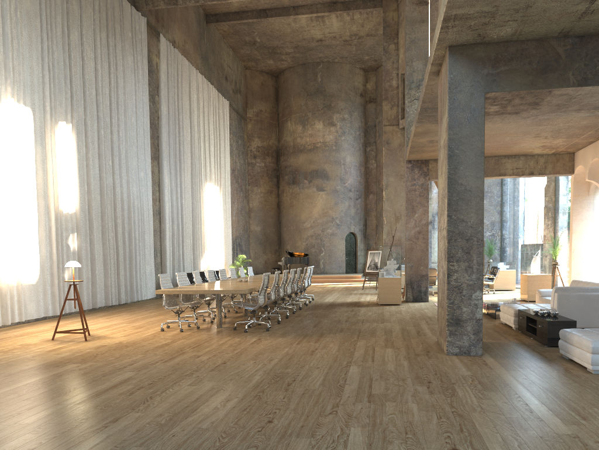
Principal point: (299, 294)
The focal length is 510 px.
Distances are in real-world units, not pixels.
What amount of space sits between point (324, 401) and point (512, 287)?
601 inches

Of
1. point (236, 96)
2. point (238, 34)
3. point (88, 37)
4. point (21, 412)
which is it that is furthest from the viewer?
point (236, 96)

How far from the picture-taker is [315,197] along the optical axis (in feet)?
91.1

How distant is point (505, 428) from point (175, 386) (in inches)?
123

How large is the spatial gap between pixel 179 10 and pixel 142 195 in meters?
8.18

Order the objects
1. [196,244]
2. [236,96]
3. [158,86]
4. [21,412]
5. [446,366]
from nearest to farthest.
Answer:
[21,412] → [446,366] → [158,86] → [196,244] → [236,96]

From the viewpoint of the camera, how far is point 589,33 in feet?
19.8

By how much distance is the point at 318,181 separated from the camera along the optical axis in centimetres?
2769

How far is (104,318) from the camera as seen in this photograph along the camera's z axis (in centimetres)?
1141

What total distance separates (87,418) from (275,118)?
2757 centimetres

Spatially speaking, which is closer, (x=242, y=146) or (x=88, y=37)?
(x=88, y=37)

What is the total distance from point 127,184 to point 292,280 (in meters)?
6.11

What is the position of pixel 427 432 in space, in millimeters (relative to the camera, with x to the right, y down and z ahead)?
(929, 1002, 3738)

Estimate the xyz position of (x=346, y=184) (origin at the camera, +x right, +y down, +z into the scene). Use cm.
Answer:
(252, -598, 2791)

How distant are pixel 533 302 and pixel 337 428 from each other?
1152 centimetres

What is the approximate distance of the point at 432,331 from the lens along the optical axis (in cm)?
865

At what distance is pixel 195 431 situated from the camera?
3842 mm

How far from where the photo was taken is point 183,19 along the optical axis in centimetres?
1934

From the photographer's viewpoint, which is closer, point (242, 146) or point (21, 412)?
point (21, 412)

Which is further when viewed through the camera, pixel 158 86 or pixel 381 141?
pixel 381 141

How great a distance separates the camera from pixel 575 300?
8504 mm

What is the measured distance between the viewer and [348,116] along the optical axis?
27.8 meters

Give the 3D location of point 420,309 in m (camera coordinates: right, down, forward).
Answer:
(2.90, 0.35, 12.36)
